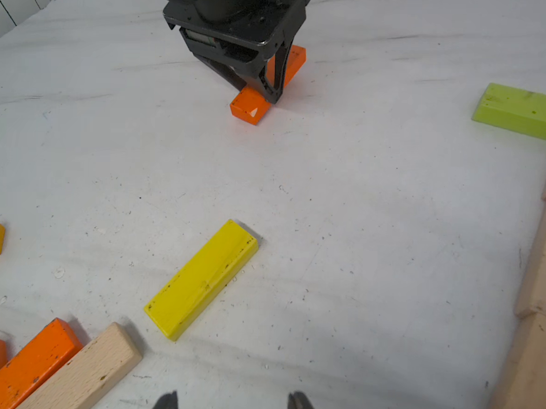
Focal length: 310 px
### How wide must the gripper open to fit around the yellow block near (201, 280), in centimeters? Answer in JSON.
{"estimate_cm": 3.1}

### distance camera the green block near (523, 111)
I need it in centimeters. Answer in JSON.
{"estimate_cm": 24.3}

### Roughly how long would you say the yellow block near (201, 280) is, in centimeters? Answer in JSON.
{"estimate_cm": 8.9}

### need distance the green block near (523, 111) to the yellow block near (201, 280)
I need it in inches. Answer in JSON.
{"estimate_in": 10.9}

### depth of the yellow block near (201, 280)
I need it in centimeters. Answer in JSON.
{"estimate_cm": 22.1}

